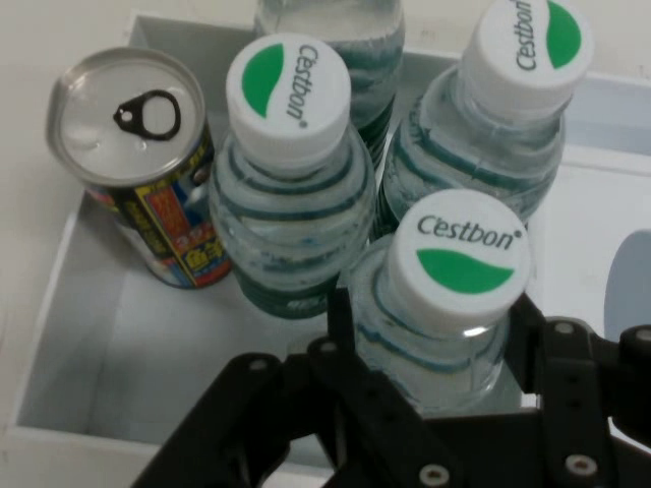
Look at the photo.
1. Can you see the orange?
no
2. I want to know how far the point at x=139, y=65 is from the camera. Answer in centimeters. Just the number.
21.5
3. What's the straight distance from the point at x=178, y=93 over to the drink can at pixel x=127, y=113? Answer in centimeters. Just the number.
1.8
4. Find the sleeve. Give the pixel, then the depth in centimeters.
no sleeve in view
